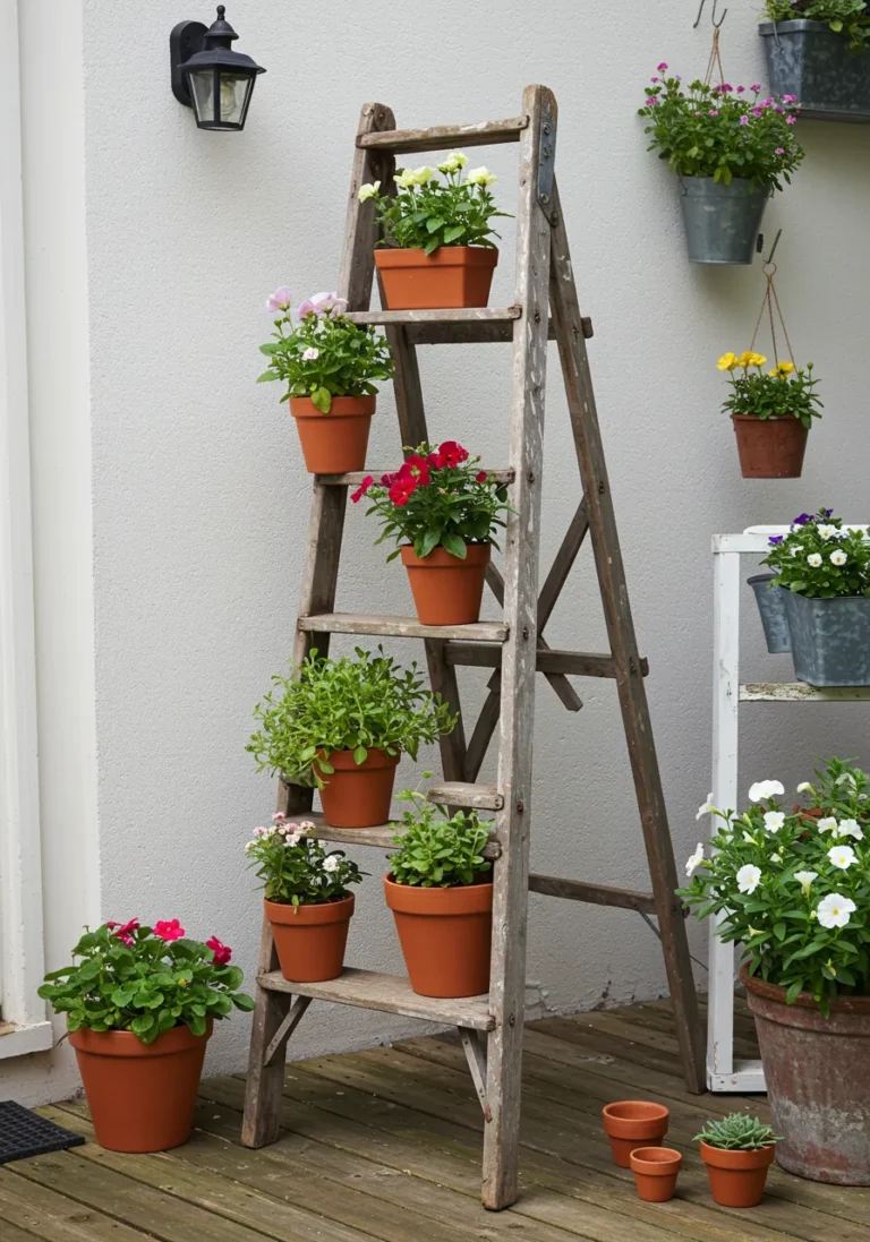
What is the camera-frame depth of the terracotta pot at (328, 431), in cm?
306.8
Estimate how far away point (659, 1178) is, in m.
2.756
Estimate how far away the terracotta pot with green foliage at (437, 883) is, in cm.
284.2
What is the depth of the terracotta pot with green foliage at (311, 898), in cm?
302.9
